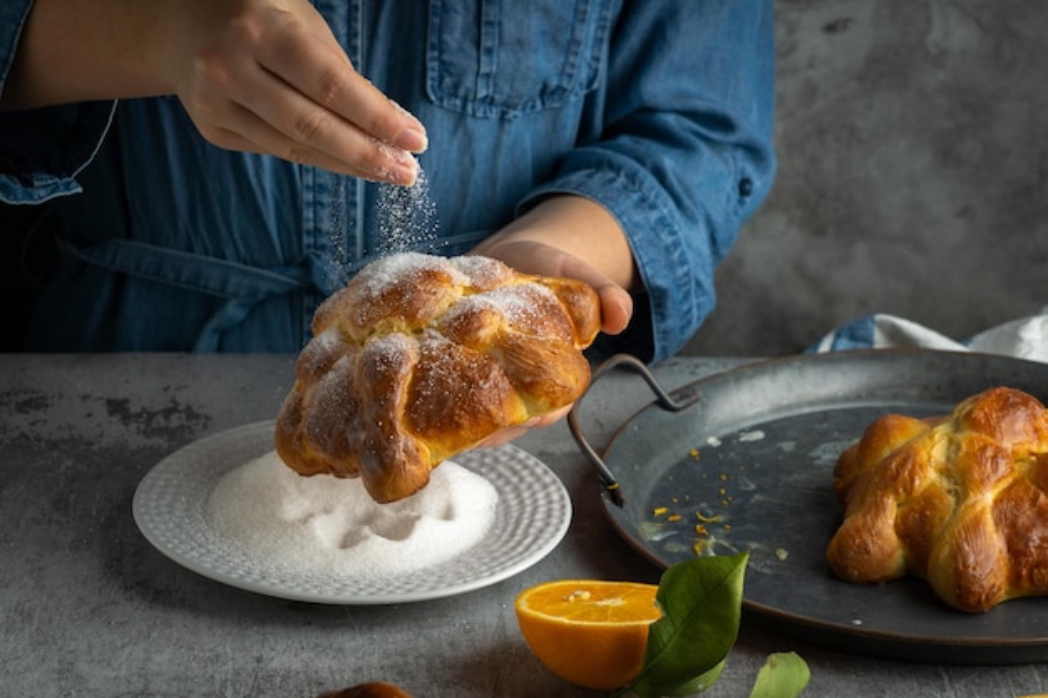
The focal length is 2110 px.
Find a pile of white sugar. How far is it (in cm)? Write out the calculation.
Location: (349, 519)
Endpoints: (208, 513), (489, 526)
Size in the image = sqrt((489 - 208)^2 + (526 - 513)^2) = 281 px
True size ≈ 14.1 cm
Distance = focal length * true size / size in the image = 2110 * 14.1 / 281 = 105.9 cm
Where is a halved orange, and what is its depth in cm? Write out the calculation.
Location: (588, 628)
Endpoints: (518, 618), (647, 636)
Size in the image = sqrt((647 - 518)^2 + (636 - 618)^2) = 130 px
True size ≈ 5.8 cm
Distance = focal length * true size / size in the image = 2110 * 5.8 / 130 = 94.1 cm
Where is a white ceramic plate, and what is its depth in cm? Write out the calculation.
Location: (243, 569)
Endpoints: (136, 516), (565, 533)
Size in the image = sqrt((565 - 136)^2 + (533 - 516)^2) = 429 px
True size ≈ 21.5 cm
Distance = focal length * true size / size in the image = 2110 * 21.5 / 429 = 105.7 cm
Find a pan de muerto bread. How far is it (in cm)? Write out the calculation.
Location: (431, 367)
Endpoints: (277, 434), (595, 293)
Size in the image = sqrt((595 - 277)^2 + (434 - 293)^2) = 348 px
True size ≈ 16.8 cm
Distance = focal length * true size / size in the image = 2110 * 16.8 / 348 = 101.9 cm
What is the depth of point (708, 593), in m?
0.88
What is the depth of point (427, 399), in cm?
99.7
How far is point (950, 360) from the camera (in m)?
1.27
